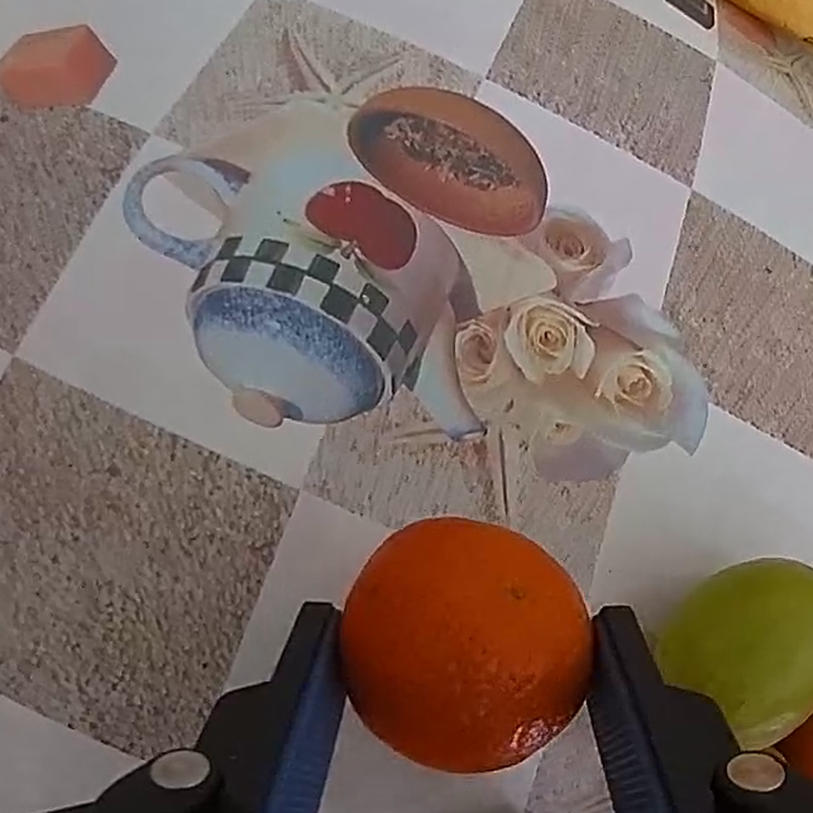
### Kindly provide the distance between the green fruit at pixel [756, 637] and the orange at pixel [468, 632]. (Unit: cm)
7.1 centimeters

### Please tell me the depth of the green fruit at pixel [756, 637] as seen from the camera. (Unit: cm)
14.1 centimeters

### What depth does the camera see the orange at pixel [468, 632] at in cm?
10.1 centimeters

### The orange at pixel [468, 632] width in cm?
3.6 centimeters

